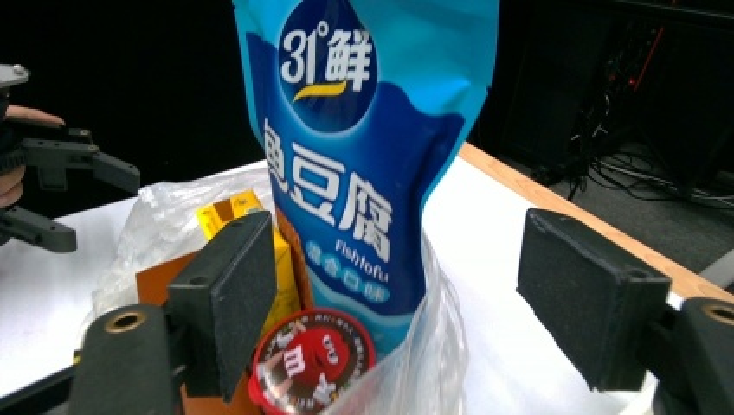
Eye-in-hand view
Q1. Distance of pixel <700, 56> from camera < 900 mm? True or false?
A1. false

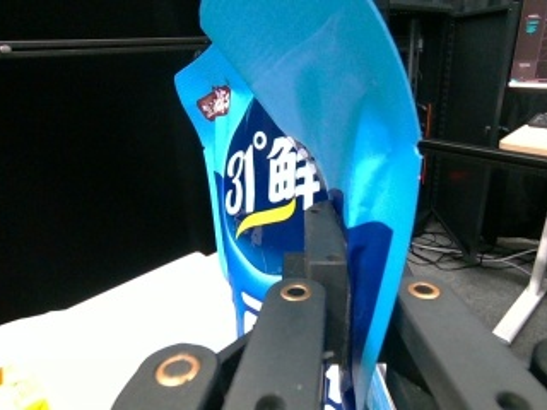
Q2. Distance of pixel <479, 26> from camera < 3000 mm? True or false?
A2. true

